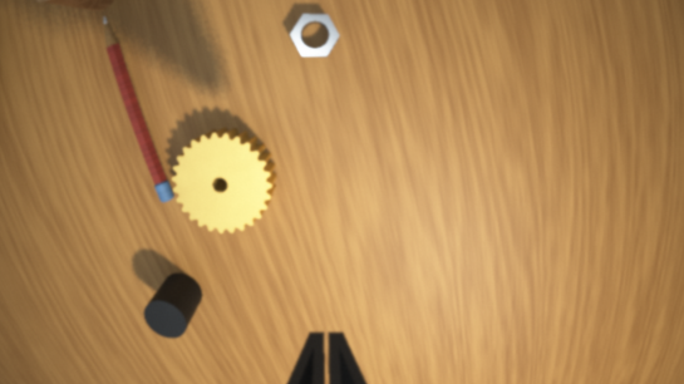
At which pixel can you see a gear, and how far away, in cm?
(237, 172), 17.1 cm

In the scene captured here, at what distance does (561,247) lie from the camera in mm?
209

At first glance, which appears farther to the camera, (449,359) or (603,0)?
(449,359)

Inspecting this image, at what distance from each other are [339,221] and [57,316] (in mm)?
225

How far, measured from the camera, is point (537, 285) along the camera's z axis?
8.51 inches

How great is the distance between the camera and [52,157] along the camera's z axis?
18.3 centimetres

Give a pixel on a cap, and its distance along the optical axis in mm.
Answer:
(173, 305), 179 mm

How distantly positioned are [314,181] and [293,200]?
0.049 feet

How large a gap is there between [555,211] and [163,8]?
0.24 metres

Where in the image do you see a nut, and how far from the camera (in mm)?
(314, 20), 159 mm

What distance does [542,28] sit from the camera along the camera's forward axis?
0.17 m

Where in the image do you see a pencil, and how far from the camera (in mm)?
[136, 116], 171 mm

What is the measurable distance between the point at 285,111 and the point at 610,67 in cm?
18.5

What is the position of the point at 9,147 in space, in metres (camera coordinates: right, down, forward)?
(-0.213, -0.031, 0.179)

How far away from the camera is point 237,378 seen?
0.23 meters

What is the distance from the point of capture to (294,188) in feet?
0.64

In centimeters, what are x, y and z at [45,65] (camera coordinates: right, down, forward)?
(-17.0, -7.5, 16.6)

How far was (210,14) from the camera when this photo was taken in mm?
165

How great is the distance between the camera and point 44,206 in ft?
0.63
